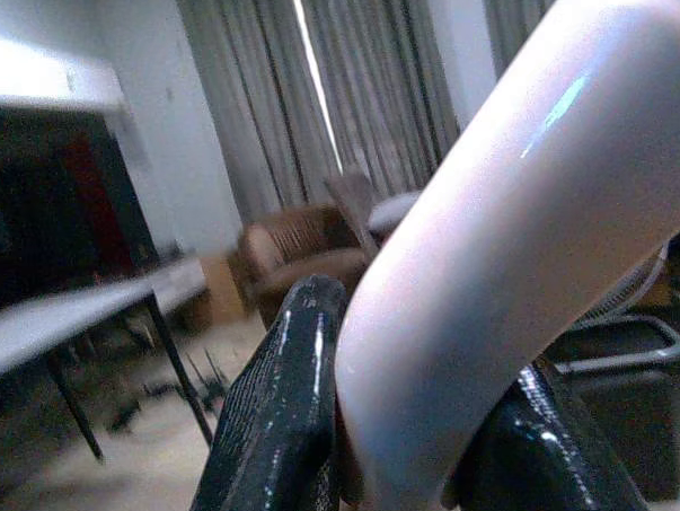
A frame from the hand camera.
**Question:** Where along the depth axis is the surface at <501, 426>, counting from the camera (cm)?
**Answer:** 5.7 centimeters

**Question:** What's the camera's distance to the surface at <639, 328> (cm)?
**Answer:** 101.7 centimeters

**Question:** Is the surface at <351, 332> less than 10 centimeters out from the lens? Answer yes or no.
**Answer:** Yes

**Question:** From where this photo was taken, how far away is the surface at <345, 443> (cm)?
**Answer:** 6.3 centimeters

